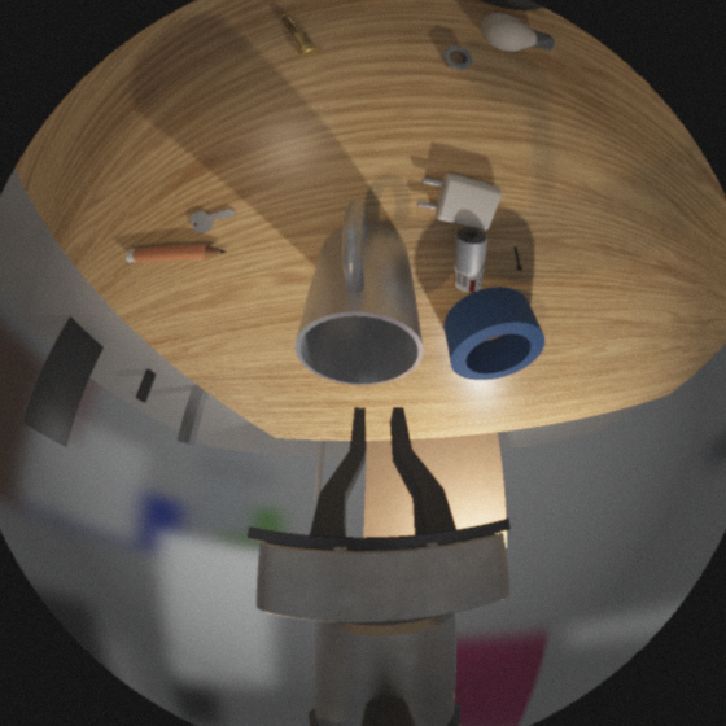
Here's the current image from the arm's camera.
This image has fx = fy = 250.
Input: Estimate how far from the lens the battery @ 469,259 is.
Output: 169 mm
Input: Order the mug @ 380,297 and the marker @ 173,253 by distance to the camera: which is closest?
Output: the mug
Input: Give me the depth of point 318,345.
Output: 182 mm
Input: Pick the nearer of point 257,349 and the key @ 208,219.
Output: the key @ 208,219
